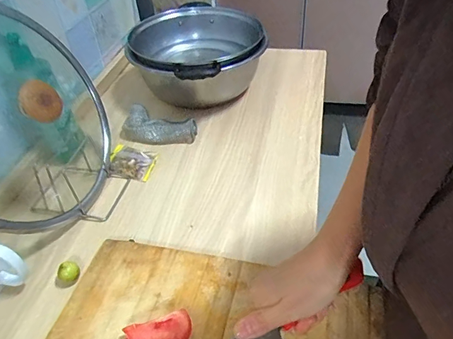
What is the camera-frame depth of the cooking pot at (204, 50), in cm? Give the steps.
Edges: (124, 49), (266, 49)
Physical span across the line of sight ~ 29.8 cm
Span in pixels = 266 - 124 = 142 px
Focal length ~ 390 px
Depth = focal length * physical span / span in pixels = 390 * 29.8 / 142 = 81.8 cm
